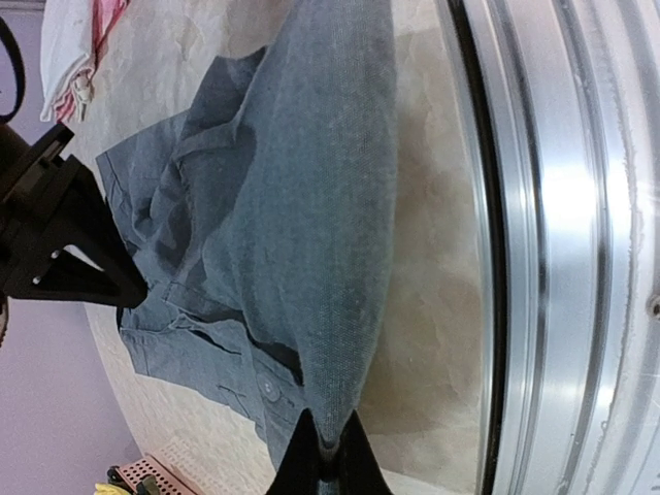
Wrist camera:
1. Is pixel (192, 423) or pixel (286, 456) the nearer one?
pixel (286, 456)
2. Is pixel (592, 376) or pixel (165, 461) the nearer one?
pixel (592, 376)
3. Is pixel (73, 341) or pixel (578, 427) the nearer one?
pixel (578, 427)
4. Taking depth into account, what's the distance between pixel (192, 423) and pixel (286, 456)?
39.4 centimetres
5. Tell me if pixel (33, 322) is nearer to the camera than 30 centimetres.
no
